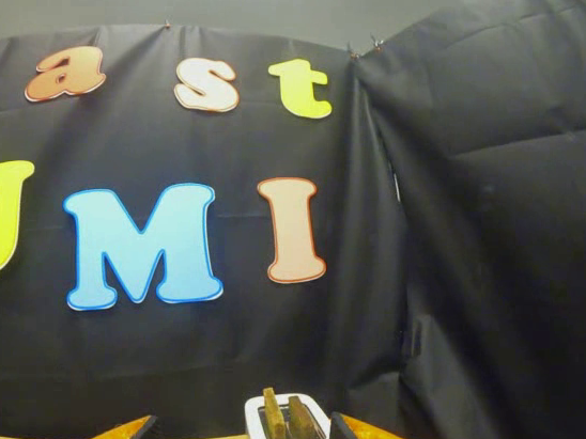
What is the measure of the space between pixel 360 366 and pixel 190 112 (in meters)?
0.953

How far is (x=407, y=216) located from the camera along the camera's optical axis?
0.969 meters

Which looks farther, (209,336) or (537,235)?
(209,336)

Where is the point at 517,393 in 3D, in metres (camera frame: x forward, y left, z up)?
(0.554, -0.529, -0.398)

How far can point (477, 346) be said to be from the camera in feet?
2.273

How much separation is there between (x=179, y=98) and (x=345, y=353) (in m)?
0.961

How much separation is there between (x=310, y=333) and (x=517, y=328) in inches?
21.38

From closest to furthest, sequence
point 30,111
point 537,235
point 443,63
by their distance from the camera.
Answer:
point 537,235 → point 30,111 → point 443,63

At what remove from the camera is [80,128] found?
75.3 cm

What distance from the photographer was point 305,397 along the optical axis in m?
0.494

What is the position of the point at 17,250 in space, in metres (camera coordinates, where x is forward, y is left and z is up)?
(0.603, 0.628, -0.051)

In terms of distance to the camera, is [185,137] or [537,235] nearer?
[537,235]

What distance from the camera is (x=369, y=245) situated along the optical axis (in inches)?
38.76

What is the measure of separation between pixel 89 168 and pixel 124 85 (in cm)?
31.7

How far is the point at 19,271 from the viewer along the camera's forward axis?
23.34 inches

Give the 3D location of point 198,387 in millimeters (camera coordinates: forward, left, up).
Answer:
(704, 220, -451)

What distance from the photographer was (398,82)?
103.4 centimetres

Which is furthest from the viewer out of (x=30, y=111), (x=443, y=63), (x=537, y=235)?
(x=443, y=63)

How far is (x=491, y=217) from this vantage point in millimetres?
724

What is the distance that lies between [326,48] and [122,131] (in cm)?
88.6

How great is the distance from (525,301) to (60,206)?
42.99 inches

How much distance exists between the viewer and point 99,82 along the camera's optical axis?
2.655 ft

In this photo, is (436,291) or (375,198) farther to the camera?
(375,198)
